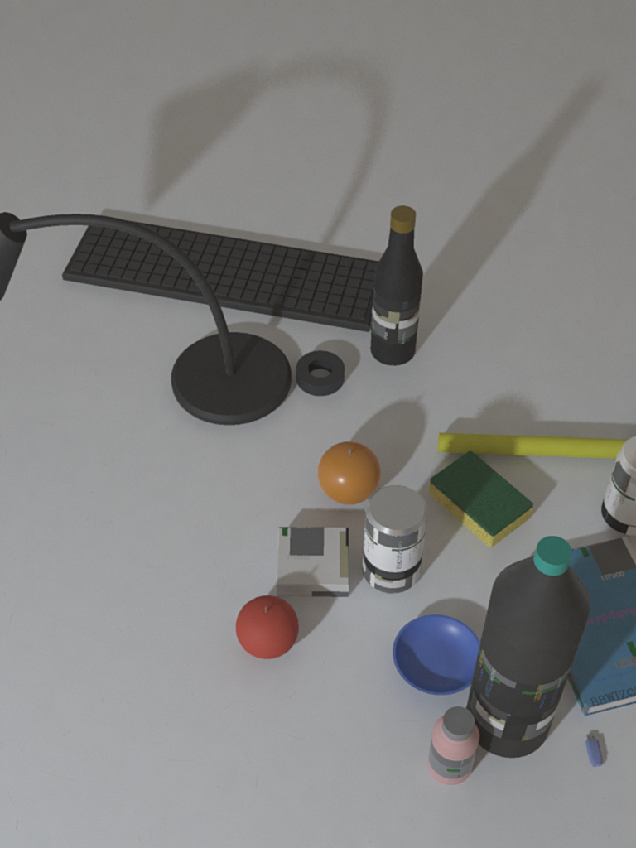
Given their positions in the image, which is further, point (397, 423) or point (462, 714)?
point (397, 423)

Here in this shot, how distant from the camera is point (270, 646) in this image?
125.4cm

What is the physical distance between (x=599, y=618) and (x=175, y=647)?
1.513 ft

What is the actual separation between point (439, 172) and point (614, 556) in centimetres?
72.7

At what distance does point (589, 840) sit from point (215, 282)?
866mm

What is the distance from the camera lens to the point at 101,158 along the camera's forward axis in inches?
72.75

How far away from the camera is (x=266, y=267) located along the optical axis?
65.69 inches

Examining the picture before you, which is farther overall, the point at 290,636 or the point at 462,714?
the point at 290,636

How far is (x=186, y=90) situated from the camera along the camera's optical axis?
1963 mm

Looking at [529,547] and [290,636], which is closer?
[290,636]

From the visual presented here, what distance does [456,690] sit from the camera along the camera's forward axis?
4.098 ft

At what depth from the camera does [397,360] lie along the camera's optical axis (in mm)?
1565

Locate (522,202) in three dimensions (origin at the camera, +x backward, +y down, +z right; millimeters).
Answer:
(-1787, -329, 304)

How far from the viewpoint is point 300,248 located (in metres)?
1.697

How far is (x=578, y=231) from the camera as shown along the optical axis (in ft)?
5.726

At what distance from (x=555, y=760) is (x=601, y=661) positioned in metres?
0.121

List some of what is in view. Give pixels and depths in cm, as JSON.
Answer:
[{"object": "book", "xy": [606, 627], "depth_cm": 130.1}, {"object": "plug", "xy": [594, 750], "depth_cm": 122.1}]

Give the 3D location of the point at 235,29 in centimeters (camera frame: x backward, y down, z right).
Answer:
(-208.0, -68.3, -14.3)
